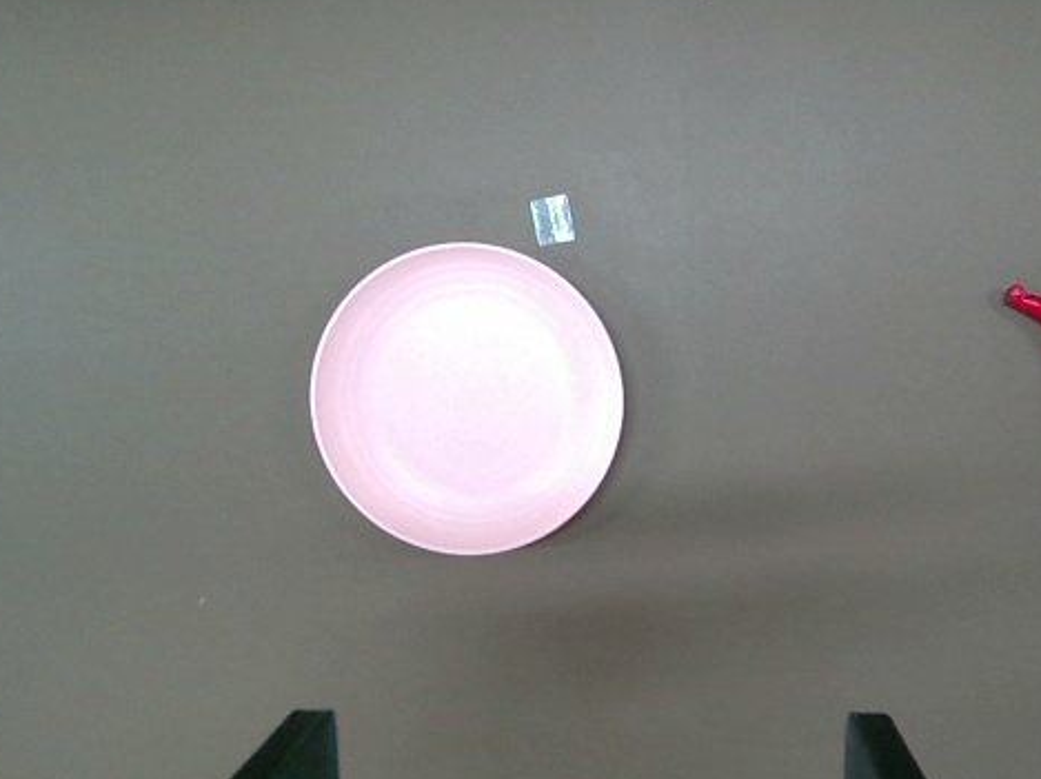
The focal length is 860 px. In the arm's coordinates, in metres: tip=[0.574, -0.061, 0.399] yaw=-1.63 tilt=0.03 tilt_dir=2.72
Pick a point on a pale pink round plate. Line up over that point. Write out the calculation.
Pale pink round plate: pixel (469, 398)
Spot straight below the gripper: (640, 429)
Gap right in the picture ≈ -0.110 m
Gap up in the picture ≈ 0.024 m
Picture right, in the arm's axes = (cos(yaw), sin(yaw)) = (cos(-1.63), sin(-1.63)) = (-0.059, -0.998)
Picture up, in the arm's axes = (-sin(yaw), cos(yaw)) = (0.998, -0.059)
Move = gap right × picture right + gap up × picture up = -0.110 × (-0.059, -0.998) + 0.024 × (0.998, -0.059) = (0.030, 0.108) m
New position = tip + move = (0.574, -0.061) + (0.030, 0.108) = (0.604, 0.047) m
Distance to move = √(0.030² + 0.108²) = 0.112 m
Lined up before the move (within 0.02 m)? 0.112 ≥ 0.02, so no
